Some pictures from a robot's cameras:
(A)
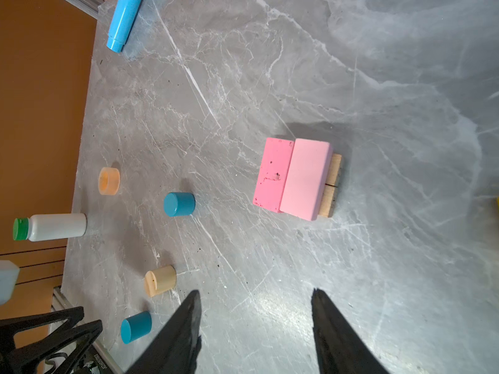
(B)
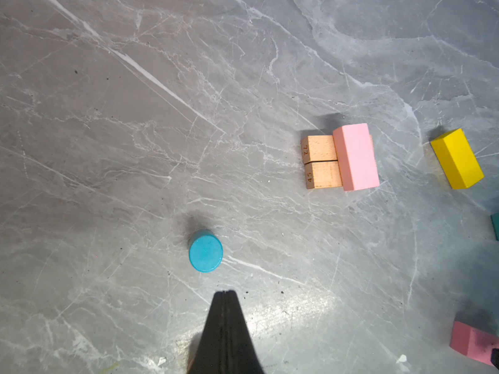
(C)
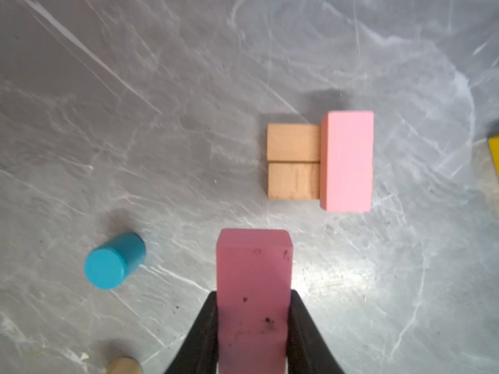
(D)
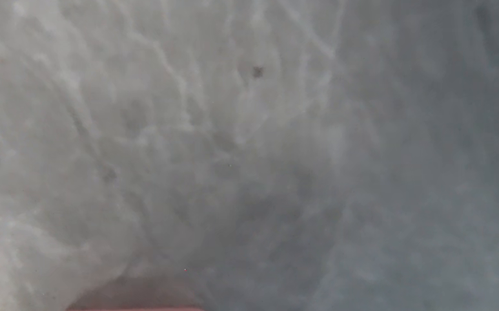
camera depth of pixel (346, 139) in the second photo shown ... 0.22 meters
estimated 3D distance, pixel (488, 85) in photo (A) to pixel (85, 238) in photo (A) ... 0.66 meters
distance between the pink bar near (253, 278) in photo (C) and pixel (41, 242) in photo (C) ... 0.20 meters
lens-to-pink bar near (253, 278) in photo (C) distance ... 0.08 meters
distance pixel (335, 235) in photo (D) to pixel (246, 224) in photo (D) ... 0.02 meters
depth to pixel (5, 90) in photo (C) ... 0.17 meters
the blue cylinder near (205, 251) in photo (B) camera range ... 0.17 meters
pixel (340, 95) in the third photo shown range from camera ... 0.16 meters
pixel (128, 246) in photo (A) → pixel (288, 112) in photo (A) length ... 0.35 meters
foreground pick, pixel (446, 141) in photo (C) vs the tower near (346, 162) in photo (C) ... the tower near (346, 162) in photo (C)
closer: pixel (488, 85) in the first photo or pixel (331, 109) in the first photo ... pixel (488, 85) in the first photo
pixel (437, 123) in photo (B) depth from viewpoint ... 0.29 meters
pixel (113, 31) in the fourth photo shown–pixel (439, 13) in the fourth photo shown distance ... 0.06 meters
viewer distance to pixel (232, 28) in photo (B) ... 0.23 meters
